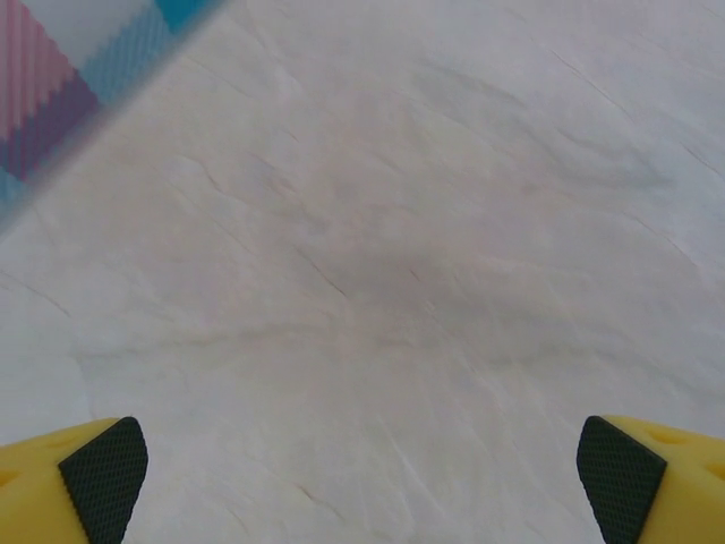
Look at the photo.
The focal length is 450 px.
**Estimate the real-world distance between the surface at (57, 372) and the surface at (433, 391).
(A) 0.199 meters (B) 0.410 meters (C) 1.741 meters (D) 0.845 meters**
A

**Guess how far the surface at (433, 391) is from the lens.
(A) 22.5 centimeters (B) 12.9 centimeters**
A

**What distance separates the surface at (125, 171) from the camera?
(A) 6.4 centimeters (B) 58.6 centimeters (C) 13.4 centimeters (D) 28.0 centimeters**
D

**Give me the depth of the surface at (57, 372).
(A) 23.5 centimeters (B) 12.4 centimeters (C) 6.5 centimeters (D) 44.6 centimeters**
A

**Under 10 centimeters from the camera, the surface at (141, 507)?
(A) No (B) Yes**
A

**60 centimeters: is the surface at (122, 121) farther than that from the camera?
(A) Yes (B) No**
B

